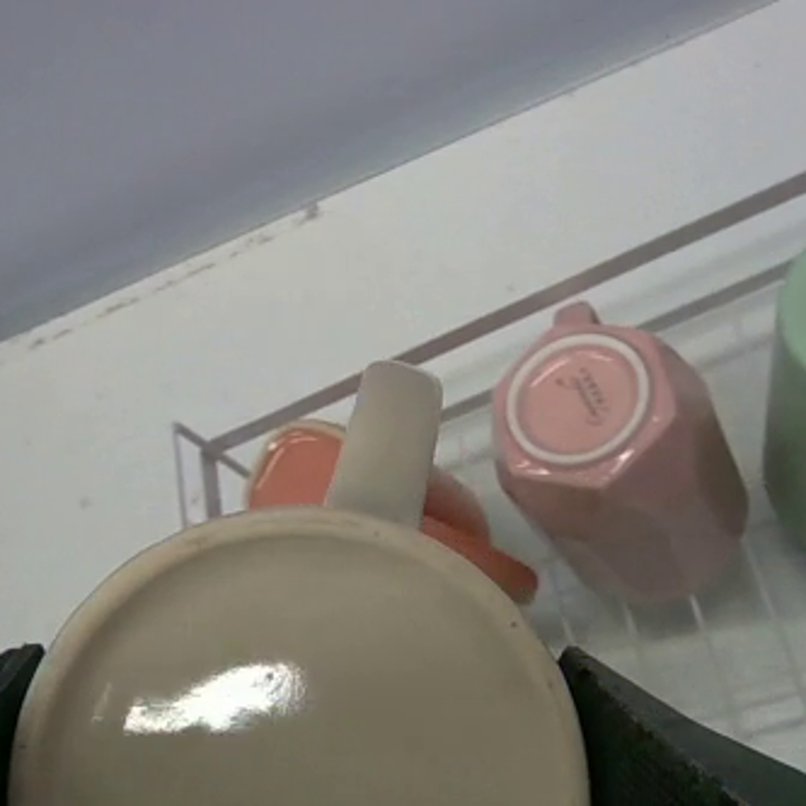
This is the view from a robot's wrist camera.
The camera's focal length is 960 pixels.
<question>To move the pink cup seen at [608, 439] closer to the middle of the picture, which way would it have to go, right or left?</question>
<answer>Left.</answer>
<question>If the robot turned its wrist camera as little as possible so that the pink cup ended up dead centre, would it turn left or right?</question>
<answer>Right.</answer>
